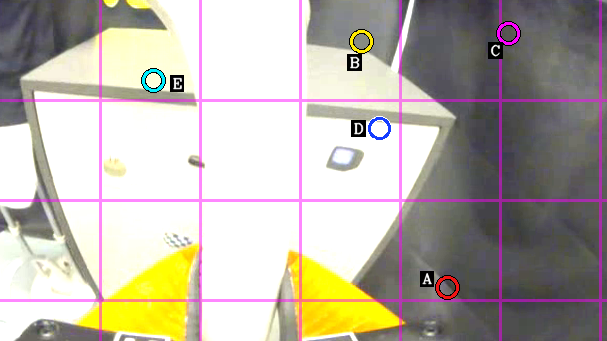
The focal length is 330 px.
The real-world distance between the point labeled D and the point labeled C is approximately 48.7 cm.
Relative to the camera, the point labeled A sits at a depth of 85.3 cm.
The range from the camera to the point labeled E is 34.5 cm.
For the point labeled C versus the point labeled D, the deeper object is the point labeled C.
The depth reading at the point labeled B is 92.6 cm.
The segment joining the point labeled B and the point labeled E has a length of 75.4 cm.
